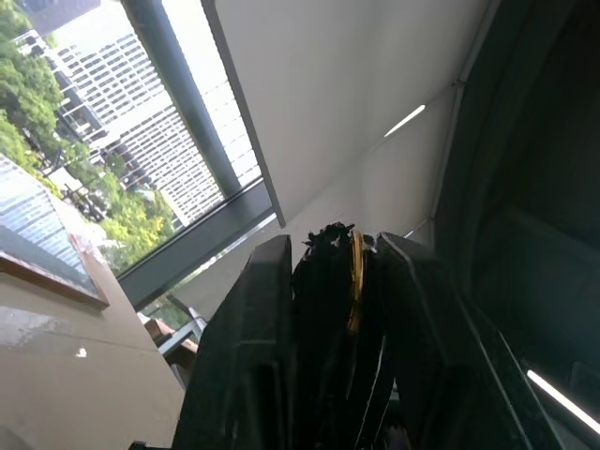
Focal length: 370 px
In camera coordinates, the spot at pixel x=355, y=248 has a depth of 10 cm.
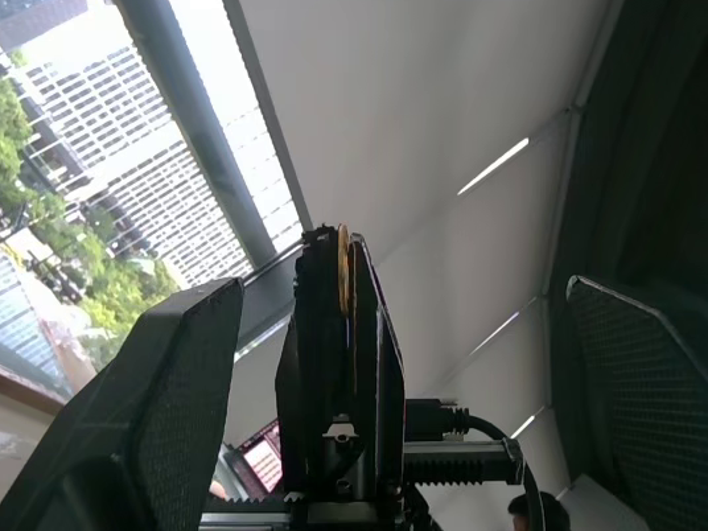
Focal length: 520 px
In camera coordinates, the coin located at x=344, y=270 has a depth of 13 cm.
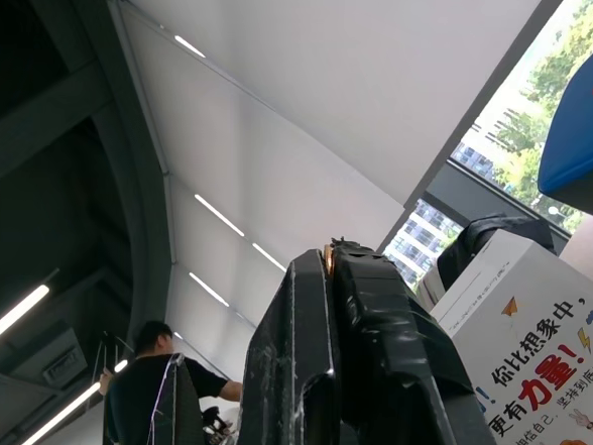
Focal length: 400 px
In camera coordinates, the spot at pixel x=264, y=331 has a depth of 7 cm.
